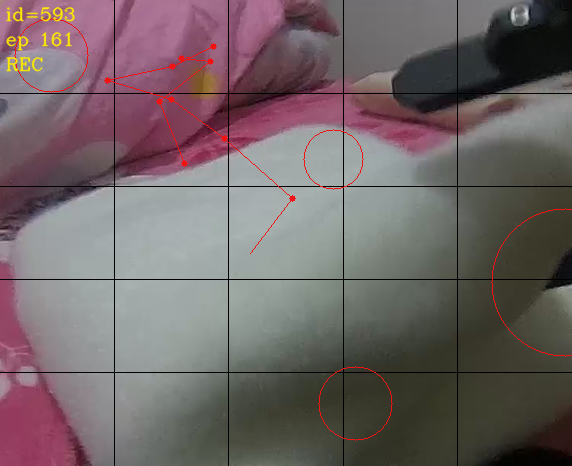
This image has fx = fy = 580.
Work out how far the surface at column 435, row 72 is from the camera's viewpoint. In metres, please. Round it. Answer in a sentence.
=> The distance from the camera to the surface at column 435, row 72 is 0.14 meters.
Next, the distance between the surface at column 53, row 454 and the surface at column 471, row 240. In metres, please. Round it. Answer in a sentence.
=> The real-world distance between the surface at column 53, row 454 and the surface at column 471, row 240 is approximately 0.18 meters.
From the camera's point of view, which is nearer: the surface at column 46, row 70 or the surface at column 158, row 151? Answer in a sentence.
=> Between the surface at column 46, row 70 and the surface at column 158, row 151, the one closer to the camera is the surface at column 46, row 70.
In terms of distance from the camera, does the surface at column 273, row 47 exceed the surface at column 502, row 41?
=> Yes.
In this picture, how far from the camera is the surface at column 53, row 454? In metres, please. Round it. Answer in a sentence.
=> Seen from the camera, the surface at column 53, row 454 lies at a depth of 0.21 meters.
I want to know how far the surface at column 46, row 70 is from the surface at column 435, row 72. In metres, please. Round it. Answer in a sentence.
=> The segment joining the surface at column 46, row 70 and the surface at column 435, row 72 has a length of 0.53 meters.
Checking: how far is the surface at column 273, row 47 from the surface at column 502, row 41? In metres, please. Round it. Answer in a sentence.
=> The Euclidean distance from the surface at column 273, row 47 to the surface at column 502, row 41 measures 0.84 meters.
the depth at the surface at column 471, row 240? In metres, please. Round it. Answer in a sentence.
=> The surface at column 471, row 240 lies at roughly 0.15 meters from the camera.
